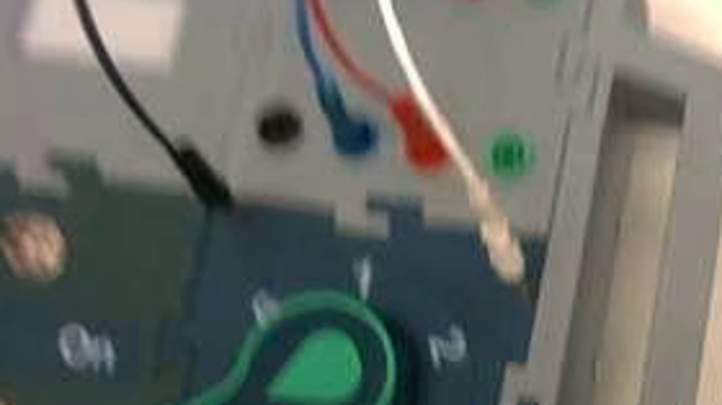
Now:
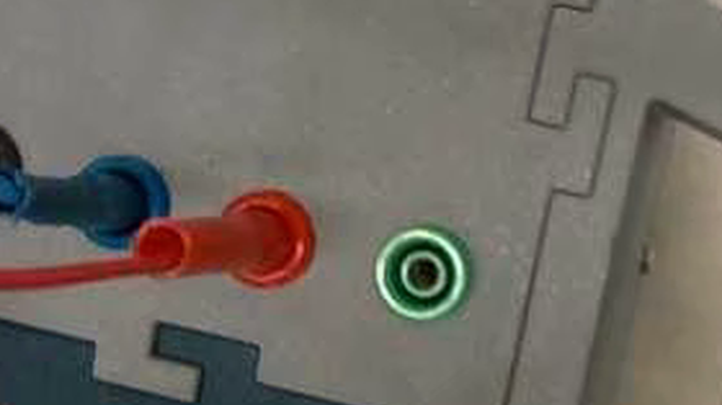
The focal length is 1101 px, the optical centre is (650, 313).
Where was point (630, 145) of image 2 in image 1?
[607, 90]
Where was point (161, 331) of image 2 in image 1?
[371, 194]
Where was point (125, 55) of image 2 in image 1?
[359, 71]
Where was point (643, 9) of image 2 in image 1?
[609, 32]
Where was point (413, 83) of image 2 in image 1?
[501, 72]
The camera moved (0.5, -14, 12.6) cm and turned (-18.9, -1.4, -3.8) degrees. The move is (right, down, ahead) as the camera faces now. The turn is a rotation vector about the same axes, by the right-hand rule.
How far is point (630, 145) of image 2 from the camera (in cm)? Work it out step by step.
Same point in image 1: (607, 90)
Lens distortion: small
Without the rotation = (607, 90) rotated by (18.9, 1.4, 3.8) degrees = (660, -333)
Disparity in y = -333 - 145 = -478 px
Pixels from centre = -333 - 313 = -646 px
Depth = (focal length · move down - pixels from centre · move ahead) / disparity = (1101 · (-14) - (-646) · 12.6) / (-478) = (-15414 - (-8139.6)) / (-478) = -7274.4 / (-478) = 15.2 cm
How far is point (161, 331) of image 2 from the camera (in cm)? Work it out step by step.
Same point in image 1: (371, 194)
Lens distortion: small
Without the rotation = (371, 194) rotated by (18.9, 1.4, 3.8) degrees = (395, -220)
Disparity in y = -220 - 331 = -551 px
Pixels from centre = -220 - 313 = -533 px
Depth = (focal length · move down - pixels from centre · move ahead) / disparity = (1101 · (-14) - (-533) · 12.6) / (-551) = (-15414 - (-6715.8)) / (-551) = -8698.2 / (-551) = 15.8 cm
